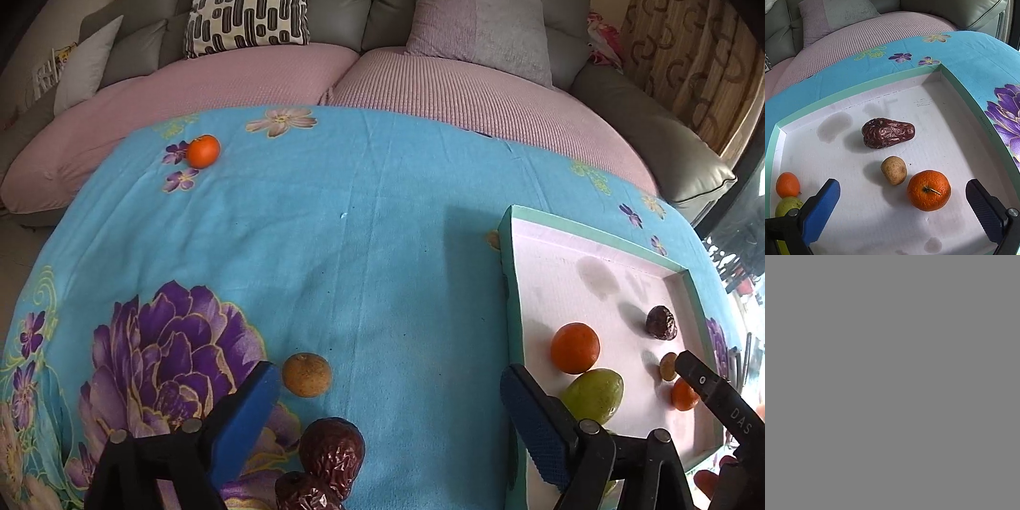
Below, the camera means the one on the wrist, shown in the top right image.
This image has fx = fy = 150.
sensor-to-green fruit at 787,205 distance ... 113mm.
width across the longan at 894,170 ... 22mm.
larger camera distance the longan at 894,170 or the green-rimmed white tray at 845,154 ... The green-rimmed white tray.
